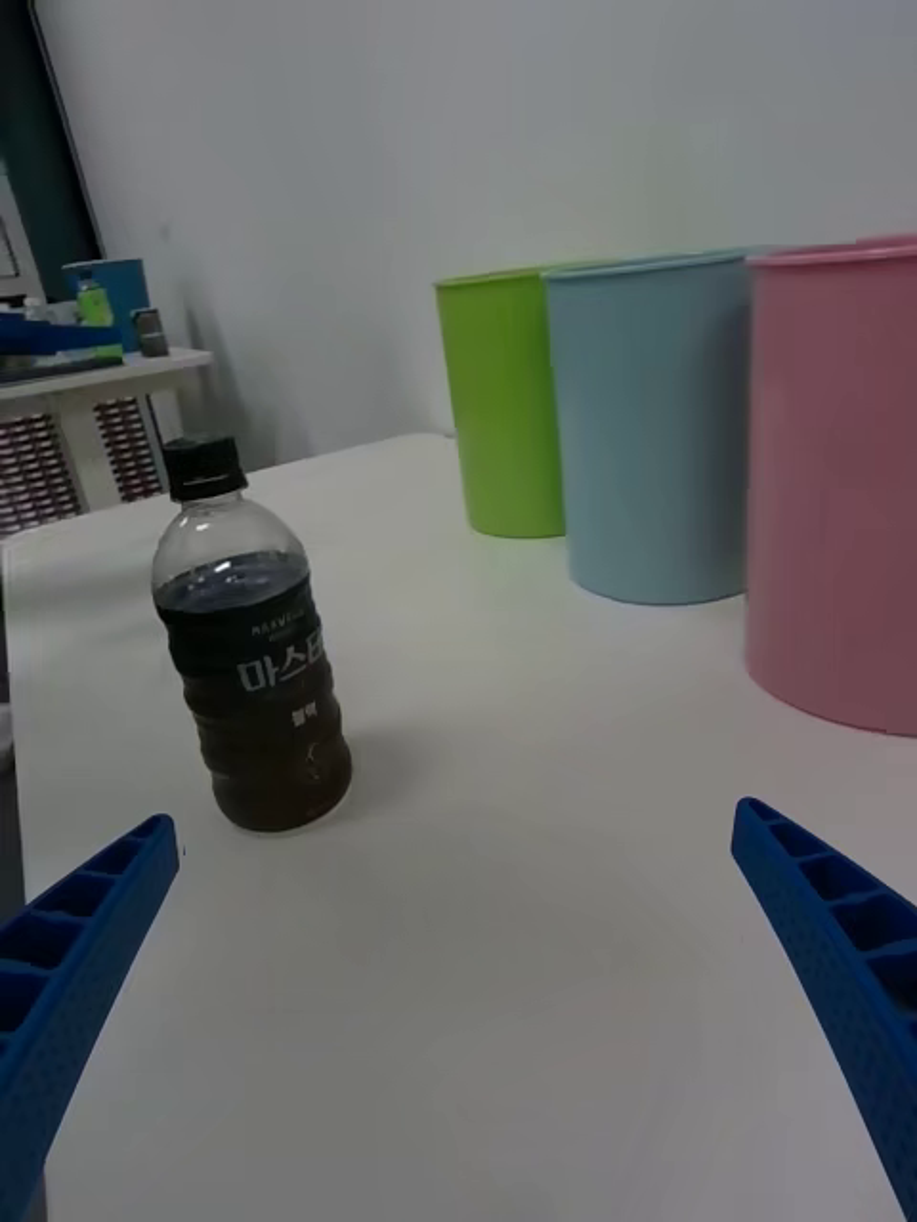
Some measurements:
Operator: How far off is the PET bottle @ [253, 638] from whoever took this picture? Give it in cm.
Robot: 31.1 centimeters.
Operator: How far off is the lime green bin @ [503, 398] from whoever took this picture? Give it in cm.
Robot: 62.8 centimeters.
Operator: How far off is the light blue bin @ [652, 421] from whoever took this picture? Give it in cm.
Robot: 47.1 centimeters.
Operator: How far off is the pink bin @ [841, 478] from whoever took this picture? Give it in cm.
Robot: 33.3 centimeters.
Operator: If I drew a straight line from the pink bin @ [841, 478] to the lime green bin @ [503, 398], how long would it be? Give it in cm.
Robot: 34.4 centimeters.
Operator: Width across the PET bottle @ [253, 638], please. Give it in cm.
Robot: 6.6 centimeters.
